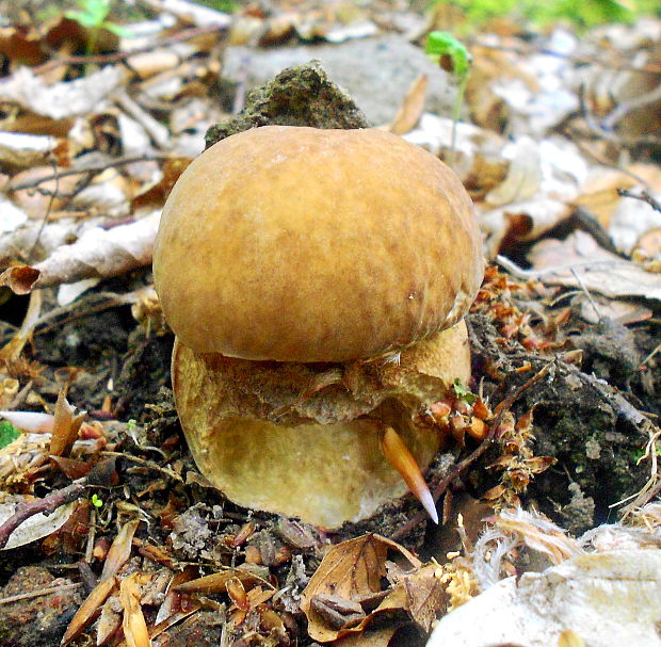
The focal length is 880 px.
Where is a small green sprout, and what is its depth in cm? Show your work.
Location: (454, 66)
Opposite edges: (446, 32), (453, 164)
Size in pixels = √((453 - 446)² + (164 - 32)²) = 132 px
True size ≈ 3.9 cm
Depth = focal length · true size / size in pixels = 880 · 3.9 / 132 = 26.0 cm
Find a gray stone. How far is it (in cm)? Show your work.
Location: (353, 71)
Opposite edges: (225, 57), (453, 86)
Size in pixels = √((453 - 225)² + (86 - 57)²) = 230 px
True size ≈ 9.3 cm
Depth = focal length · true size / size in pixels = 880 · 9.3 / 230 = 35.6 cm
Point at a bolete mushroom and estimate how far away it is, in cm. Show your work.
Location: (317, 314)
Opposite edges: (307, 519), (323, 132)
Size in pixels = √((323 - 307)² + (519 - 132)²) = 387 px
True size ≈ 7.5 cm
Depth = focal length · true size / size in pixels = 880 · 7.5 / 387 = 17.1 cm
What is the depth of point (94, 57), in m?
0.332
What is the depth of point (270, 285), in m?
0.161
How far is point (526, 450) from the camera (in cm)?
18.9
